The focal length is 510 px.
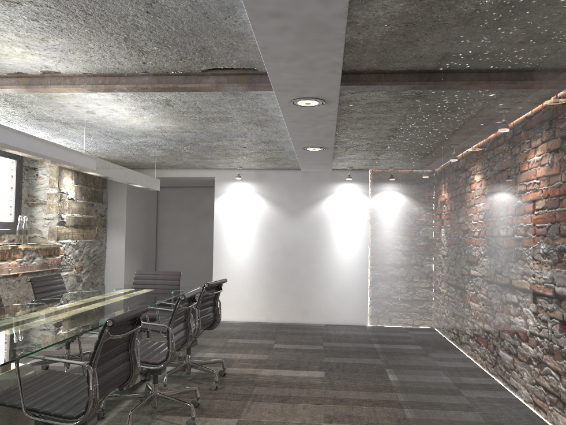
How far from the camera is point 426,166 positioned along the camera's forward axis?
3.09 m

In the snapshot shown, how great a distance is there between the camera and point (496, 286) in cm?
180

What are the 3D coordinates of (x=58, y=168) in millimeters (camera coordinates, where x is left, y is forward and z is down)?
(2660, 6049, -523)

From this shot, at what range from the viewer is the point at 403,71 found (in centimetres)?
289

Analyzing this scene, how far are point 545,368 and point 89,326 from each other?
219 centimetres

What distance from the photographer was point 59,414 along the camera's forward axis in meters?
2.18

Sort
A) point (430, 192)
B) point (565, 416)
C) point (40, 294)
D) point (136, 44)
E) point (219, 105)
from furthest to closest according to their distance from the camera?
point (40, 294) > point (219, 105) > point (430, 192) > point (136, 44) > point (565, 416)

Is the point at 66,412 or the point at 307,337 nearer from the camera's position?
the point at 66,412

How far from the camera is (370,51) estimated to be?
8.58 ft

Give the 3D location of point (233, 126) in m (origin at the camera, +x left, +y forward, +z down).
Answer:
(0.43, 4.46, -0.75)

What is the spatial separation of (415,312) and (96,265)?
5.04 meters

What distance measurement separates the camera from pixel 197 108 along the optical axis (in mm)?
3829

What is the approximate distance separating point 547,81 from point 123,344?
217 centimetres

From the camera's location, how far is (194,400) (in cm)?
356

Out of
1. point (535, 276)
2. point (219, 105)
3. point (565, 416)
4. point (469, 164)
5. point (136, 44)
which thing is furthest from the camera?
point (219, 105)

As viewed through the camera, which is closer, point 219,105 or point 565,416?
point 565,416

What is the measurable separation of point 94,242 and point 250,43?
5252mm

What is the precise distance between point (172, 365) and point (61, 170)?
313cm

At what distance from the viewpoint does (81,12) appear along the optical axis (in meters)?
2.20

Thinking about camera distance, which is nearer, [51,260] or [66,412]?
[66,412]

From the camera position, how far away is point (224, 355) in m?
5.13

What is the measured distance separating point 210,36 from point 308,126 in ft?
4.76

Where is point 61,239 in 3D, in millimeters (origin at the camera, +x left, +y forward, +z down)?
(2657, 6116, 322)
